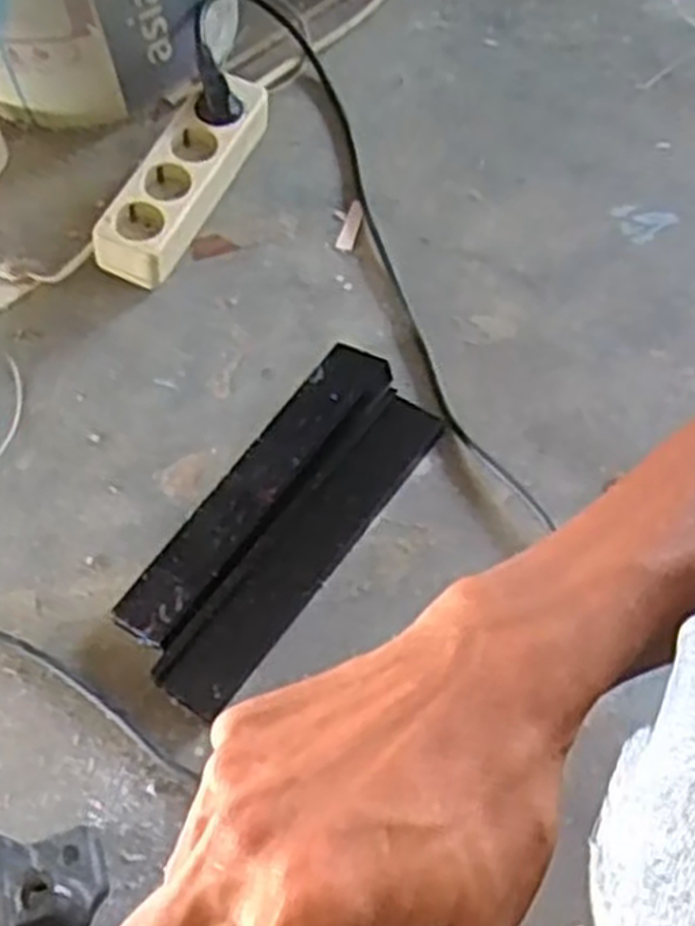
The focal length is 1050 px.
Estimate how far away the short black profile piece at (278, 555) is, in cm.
68.6
